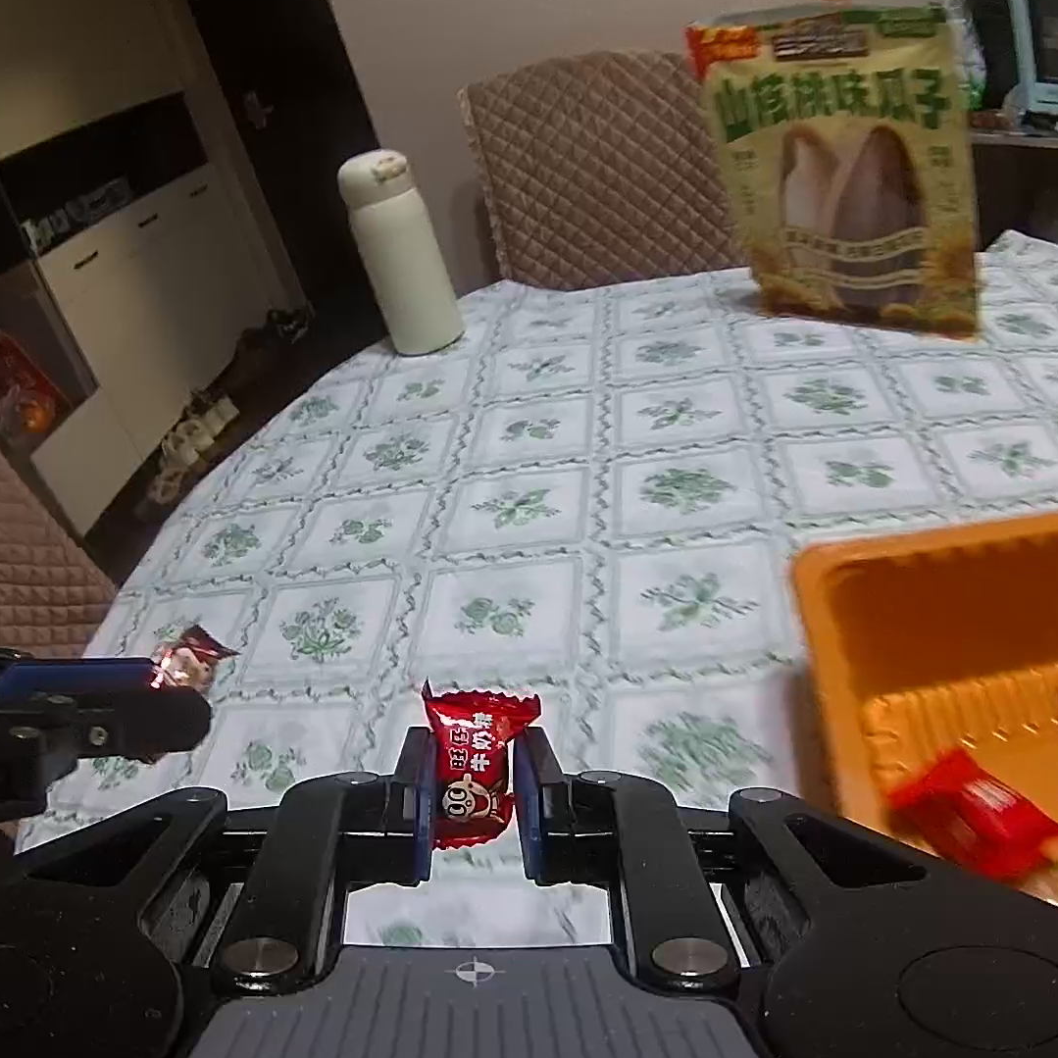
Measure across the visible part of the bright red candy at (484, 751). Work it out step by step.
Actual span ≈ 2.8 cm
Edges: (480, 691), (492, 840)
Span in the image = sqrt((492 - 480)^2 + (840 - 691)^2) = 149 px
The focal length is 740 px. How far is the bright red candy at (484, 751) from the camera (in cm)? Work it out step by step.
Depth = focal length * actual span / span in the image = 740 * 2.8 / 149 = 13.9 cm
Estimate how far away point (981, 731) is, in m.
0.234
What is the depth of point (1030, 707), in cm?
23.3
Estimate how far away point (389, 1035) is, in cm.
4.8
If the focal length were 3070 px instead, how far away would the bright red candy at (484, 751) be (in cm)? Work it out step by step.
Depth = focal length * actual span / span in the image = 3070 * 2.8 / 149 = 57.7 cm
